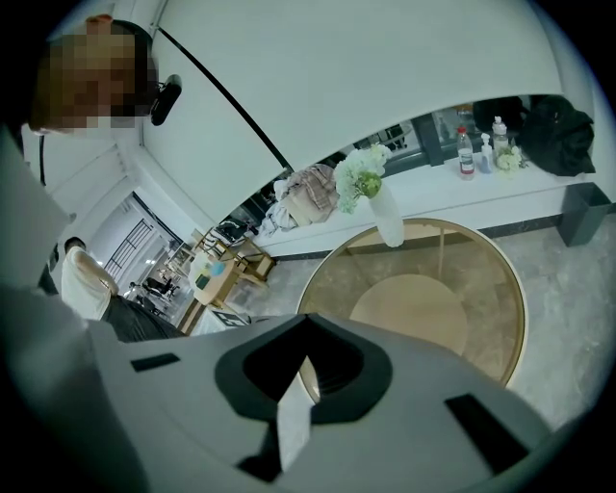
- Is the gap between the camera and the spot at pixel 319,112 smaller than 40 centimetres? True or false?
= false
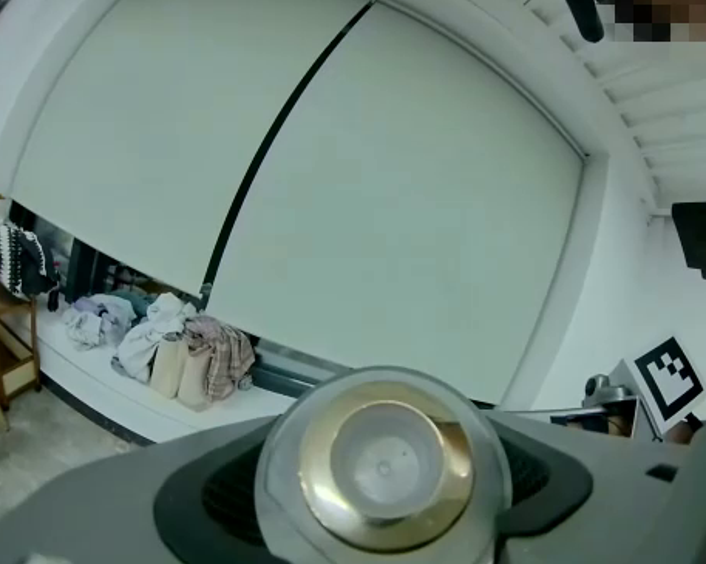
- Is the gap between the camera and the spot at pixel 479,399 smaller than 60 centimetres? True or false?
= false
